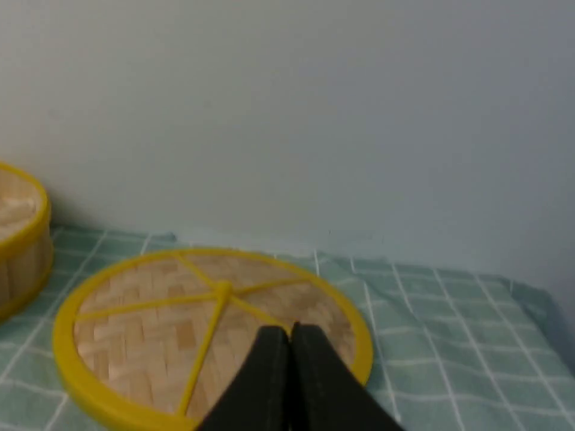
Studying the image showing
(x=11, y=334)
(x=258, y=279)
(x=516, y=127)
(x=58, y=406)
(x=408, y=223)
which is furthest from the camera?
(x=408, y=223)

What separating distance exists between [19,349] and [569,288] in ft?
1.877

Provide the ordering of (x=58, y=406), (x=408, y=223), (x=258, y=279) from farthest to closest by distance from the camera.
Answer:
1. (x=408, y=223)
2. (x=258, y=279)
3. (x=58, y=406)

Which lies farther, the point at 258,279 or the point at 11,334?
the point at 258,279

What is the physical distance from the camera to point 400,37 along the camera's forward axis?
0.516 metres

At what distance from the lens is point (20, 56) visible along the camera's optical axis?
52.7cm

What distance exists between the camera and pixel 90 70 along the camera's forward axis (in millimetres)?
532

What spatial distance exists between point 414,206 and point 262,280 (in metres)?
0.199

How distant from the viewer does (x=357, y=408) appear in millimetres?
80

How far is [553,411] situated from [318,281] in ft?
0.732

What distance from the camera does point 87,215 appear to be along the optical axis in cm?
60.4

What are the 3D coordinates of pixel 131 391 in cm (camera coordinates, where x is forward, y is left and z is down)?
(36.1, 10.5, 11.8)

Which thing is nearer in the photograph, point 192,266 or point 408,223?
point 192,266

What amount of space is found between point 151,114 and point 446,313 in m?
0.356

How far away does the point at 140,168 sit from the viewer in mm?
577

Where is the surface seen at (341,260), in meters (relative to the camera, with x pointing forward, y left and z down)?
(0.613, -0.061, 0.050)

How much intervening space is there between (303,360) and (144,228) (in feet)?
1.769

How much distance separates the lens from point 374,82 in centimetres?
53.4

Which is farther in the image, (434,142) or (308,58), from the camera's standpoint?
(434,142)

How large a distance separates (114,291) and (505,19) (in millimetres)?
428

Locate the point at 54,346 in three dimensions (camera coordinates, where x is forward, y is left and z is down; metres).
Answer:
(0.398, 0.173, 0.097)

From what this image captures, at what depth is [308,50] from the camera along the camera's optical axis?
1.710 feet

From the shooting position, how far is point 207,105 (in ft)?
1.790
